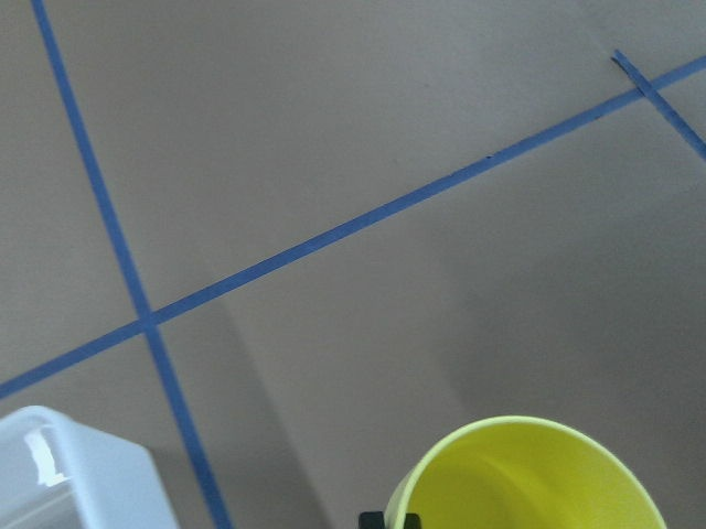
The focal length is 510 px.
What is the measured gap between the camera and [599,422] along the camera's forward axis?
303mm

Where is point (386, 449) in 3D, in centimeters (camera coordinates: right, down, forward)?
(2.0, 10.8, 30.5)

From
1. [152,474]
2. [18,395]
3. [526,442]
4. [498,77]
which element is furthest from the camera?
[498,77]

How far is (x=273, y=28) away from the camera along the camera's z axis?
0.431 m

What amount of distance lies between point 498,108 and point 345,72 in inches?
4.83

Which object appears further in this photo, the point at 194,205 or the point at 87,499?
the point at 194,205

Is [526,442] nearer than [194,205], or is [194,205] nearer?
[526,442]

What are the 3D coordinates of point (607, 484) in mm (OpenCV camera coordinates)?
(97, 83, 196)

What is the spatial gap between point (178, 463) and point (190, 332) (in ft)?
0.266

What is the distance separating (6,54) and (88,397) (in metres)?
0.318

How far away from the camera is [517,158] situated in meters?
0.371

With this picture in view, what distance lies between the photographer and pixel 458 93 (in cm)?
39.5

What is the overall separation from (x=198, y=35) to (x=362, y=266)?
0.831ft

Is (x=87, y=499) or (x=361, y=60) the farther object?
(x=361, y=60)

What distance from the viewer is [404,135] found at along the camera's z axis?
38.4 centimetres

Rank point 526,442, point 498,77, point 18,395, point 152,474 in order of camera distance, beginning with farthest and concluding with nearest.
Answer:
point 498,77 → point 18,395 → point 152,474 → point 526,442

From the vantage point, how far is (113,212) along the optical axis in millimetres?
377

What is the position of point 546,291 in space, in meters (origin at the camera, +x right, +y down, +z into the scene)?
(0.125, 0.016, 0.334)

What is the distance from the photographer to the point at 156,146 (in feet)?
1.298

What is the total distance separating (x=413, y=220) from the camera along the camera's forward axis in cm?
35.8

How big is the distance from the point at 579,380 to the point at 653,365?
1.83 inches

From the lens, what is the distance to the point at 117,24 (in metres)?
0.444

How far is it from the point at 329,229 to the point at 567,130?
19.0cm
